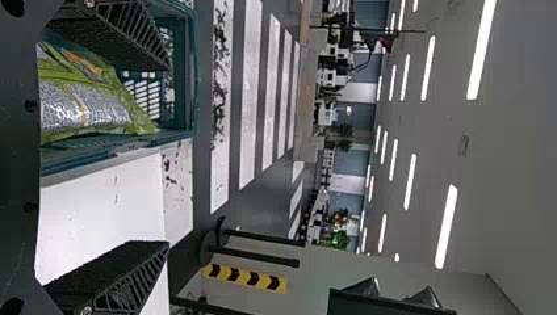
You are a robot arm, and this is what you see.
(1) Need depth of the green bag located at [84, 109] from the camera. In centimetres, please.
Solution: Roughly 31.9 centimetres.
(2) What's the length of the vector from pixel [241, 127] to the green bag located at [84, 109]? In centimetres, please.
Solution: It's about 292.7 centimetres.
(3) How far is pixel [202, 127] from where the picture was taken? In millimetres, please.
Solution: I'd say 2374 millimetres.
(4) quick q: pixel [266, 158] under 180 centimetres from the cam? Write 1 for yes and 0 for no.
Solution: 0
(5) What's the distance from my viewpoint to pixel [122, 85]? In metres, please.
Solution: The depth is 0.442 metres.
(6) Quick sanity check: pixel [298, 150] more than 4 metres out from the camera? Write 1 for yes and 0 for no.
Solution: 1
